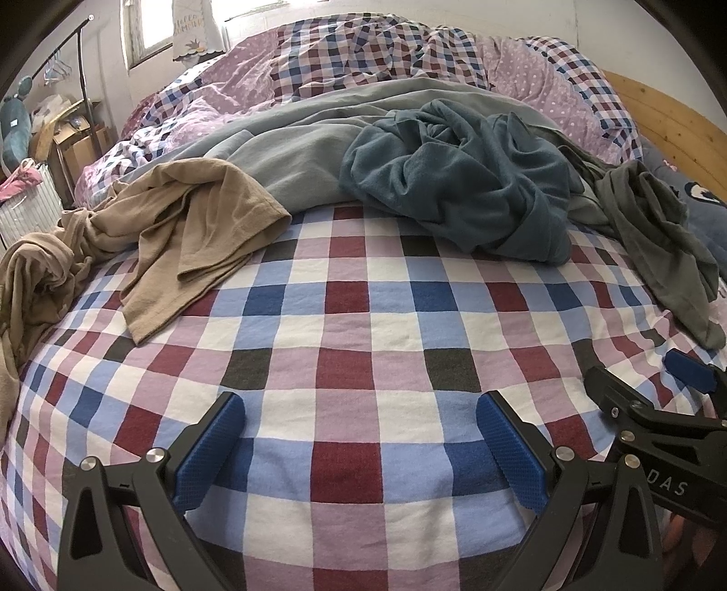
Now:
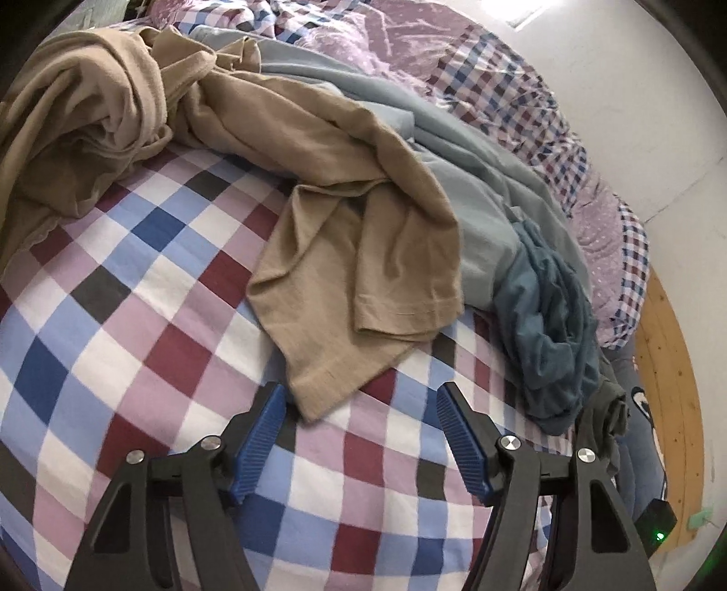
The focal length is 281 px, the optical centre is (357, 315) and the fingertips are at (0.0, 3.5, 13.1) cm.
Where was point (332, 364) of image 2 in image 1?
[159, 307]
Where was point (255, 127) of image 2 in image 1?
[117, 224]
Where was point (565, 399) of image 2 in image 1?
[494, 200]
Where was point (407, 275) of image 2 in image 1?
[219, 226]
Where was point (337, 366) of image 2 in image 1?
[163, 306]
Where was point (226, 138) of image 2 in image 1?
[114, 240]
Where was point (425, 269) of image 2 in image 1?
[226, 211]
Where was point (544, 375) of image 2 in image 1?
[410, 189]
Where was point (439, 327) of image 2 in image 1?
[248, 238]
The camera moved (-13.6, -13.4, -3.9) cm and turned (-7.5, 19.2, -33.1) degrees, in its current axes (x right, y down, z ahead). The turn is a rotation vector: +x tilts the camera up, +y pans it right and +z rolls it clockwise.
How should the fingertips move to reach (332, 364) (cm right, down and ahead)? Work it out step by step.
Same point in image 1: (159, 307)
Lens distortion: too large to triangulate
Estimated depth ≈ 14.0 cm
Right of the camera = (x - centre x) · depth / focal length = (332 - 357) · 14.0 / 281 = -1.2 cm
Down from the camera = (y - centre y) · depth / focal length = (364 - 315) · 14.0 / 281 = 2.4 cm
Offset = (right, down, depth) - fingertips = (-1.2, 2.4, 14.0) - (0.0, 3.5, 13.1) = (-1.2, -1.1, 0.9) cm
Between the fingers? maybe
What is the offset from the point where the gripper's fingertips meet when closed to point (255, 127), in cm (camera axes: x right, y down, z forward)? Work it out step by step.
Same point in image 1: (117, 224)
Lens distortion: too large to triangulate
Estimated depth ≈ 13.8 cm
Right of the camera ≈ -6.4 cm
Down from the camera ≈ -11.8 cm
Offset = (right, down, depth) - fingertips = (-6.4, -11.8, 13.8) - (0.0, 3.5, 13.1) = (-6.4, -15.3, 0.7) cm
Between the fingers? no
